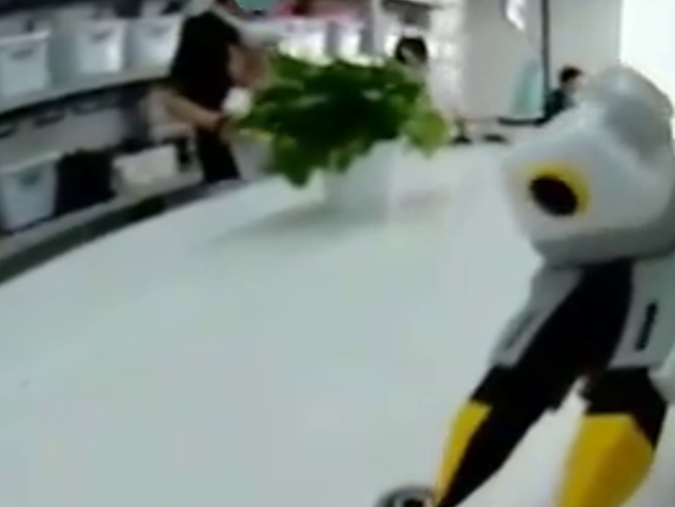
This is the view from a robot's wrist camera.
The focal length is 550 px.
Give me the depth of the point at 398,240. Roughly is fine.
0.78 meters.
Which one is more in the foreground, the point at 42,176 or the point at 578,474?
The point at 578,474.
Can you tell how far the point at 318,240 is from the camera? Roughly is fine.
0.84 meters.
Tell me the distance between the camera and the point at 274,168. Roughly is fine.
0.96 meters.
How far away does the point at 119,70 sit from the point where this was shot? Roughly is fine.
2.16 meters.
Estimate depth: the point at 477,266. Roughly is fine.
0.64 meters.
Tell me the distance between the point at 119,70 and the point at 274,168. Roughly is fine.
1.61 meters.
